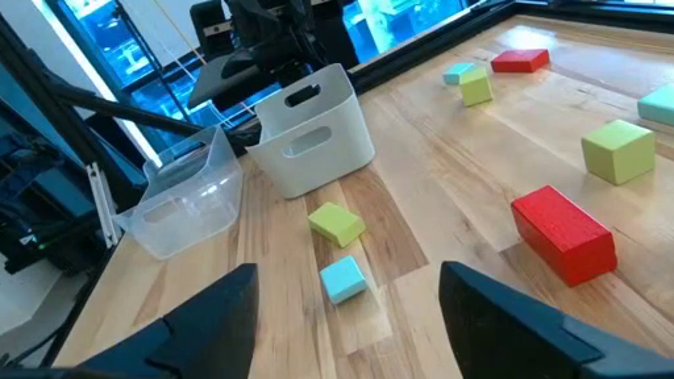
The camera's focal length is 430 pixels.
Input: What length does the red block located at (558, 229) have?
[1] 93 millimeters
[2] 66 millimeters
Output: 2
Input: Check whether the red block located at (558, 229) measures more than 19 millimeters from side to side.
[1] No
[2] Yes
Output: 2
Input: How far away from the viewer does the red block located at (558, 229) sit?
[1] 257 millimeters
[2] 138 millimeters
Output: 1
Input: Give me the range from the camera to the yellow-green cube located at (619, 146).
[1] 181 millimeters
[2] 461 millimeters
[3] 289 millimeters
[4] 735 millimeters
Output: 3
